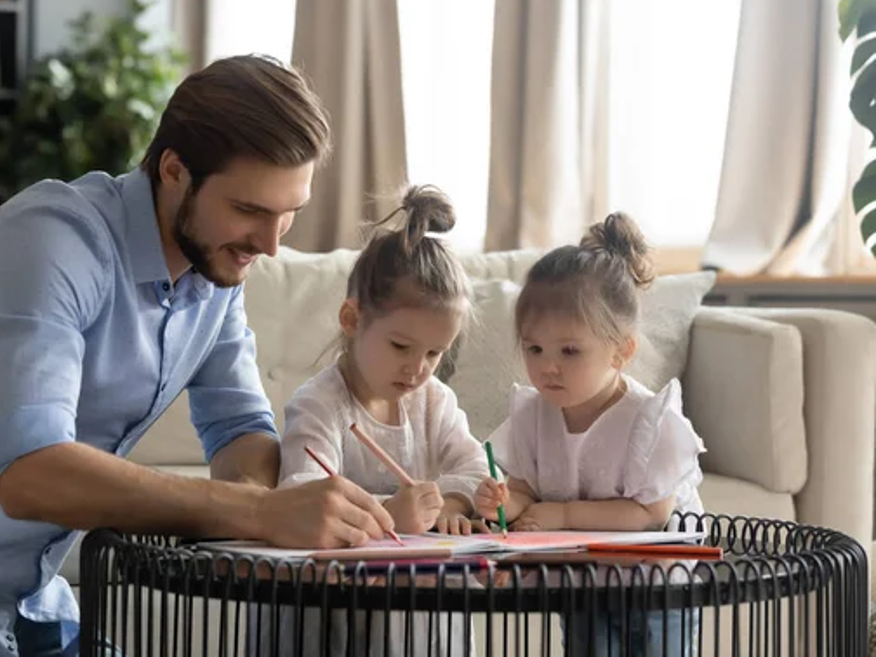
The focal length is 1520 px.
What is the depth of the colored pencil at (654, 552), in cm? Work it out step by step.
Edges: (586, 552), (722, 552)
Physical size across the line of sight ~ 12.7 cm
Size in pixels = 722 - 586 = 136 px
Distance = focal length * physical size / size in pixels = 1520 * 12.7 / 136 = 141.9 cm
